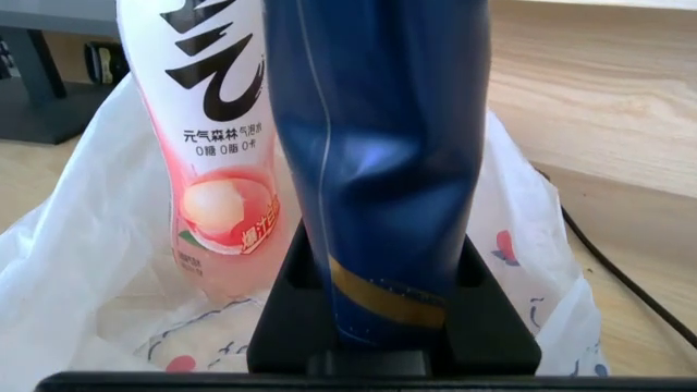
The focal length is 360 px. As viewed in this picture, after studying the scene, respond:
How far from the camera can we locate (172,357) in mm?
186

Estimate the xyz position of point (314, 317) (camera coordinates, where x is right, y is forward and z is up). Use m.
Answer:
(-0.007, 0.074, -0.025)

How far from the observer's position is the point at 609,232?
0.304 metres

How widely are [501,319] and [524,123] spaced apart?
0.370 metres

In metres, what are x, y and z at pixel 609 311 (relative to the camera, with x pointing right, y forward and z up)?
(0.171, 0.231, -0.074)

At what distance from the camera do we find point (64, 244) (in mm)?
158

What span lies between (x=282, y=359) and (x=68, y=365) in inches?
5.64

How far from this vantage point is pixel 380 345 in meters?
0.068

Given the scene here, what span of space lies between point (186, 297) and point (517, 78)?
0.365 metres

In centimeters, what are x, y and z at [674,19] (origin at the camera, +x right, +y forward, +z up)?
(27.5, 29.6, 15.1)

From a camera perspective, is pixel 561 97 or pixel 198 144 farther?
pixel 561 97

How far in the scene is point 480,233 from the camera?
22.1cm

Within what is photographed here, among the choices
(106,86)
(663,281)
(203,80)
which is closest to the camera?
(203,80)

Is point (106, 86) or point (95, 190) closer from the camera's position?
point (95, 190)

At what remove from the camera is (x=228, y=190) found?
0.182m

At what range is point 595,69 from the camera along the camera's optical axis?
338mm

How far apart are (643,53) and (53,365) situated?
46.7cm

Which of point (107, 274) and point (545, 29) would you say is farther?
point (545, 29)

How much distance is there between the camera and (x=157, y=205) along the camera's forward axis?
199 mm

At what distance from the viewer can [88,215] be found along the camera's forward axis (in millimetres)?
169

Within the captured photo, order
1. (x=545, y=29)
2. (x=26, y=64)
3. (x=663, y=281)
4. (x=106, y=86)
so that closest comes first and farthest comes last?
(x=663, y=281) < (x=545, y=29) < (x=26, y=64) < (x=106, y=86)

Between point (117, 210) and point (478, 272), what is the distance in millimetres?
178

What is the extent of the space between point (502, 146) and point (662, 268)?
177 millimetres
